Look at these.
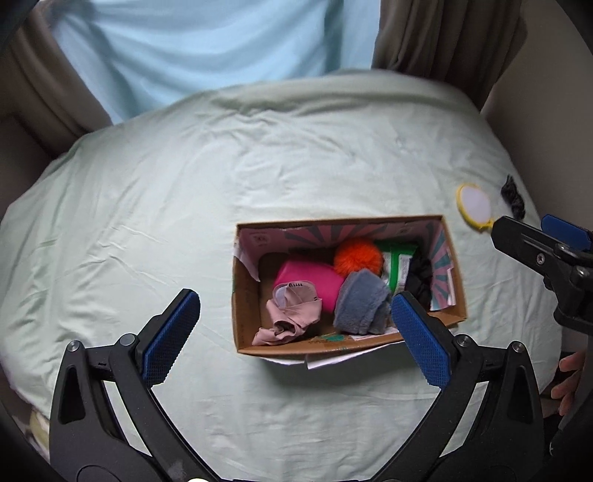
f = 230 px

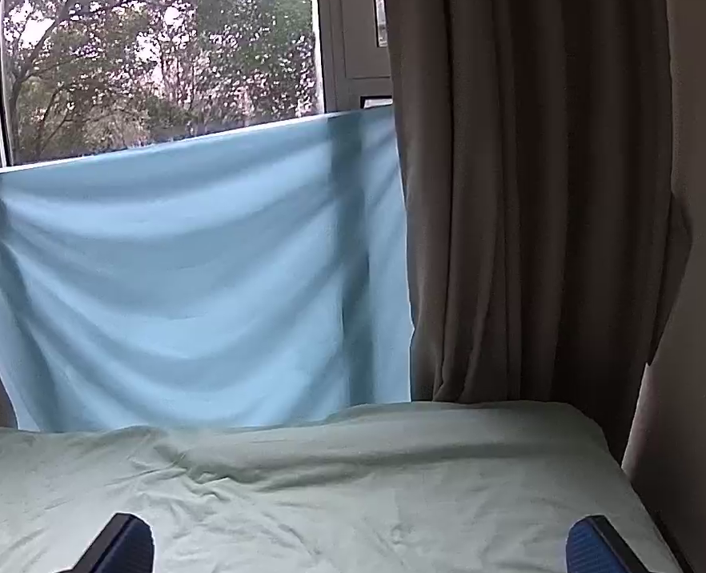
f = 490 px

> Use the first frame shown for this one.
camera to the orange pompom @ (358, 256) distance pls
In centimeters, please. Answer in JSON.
{"value_cm": 31.7}
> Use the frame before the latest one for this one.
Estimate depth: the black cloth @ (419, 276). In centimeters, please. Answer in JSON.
{"value_cm": 33.2}
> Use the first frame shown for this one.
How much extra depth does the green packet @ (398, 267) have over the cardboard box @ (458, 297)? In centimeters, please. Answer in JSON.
{"value_cm": 6.8}
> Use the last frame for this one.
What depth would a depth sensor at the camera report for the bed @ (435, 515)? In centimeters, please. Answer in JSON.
{"value_cm": 70.7}
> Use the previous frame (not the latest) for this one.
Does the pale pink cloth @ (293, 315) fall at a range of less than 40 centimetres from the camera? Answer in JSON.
{"value": true}
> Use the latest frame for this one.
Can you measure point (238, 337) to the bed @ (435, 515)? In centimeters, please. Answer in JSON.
{"value_cm": 64.2}
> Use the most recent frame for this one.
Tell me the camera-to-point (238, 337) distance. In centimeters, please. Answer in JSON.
{"value_cm": 114.7}
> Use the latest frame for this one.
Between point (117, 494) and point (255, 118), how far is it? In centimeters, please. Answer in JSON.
{"value_cm": 83.1}
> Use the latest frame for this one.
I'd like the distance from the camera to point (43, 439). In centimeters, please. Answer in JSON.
{"value_cm": 93.5}
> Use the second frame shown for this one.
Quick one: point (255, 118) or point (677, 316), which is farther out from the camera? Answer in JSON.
{"value": "point (255, 118)"}
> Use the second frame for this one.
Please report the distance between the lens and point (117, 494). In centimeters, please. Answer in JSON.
{"value_cm": 78.7}
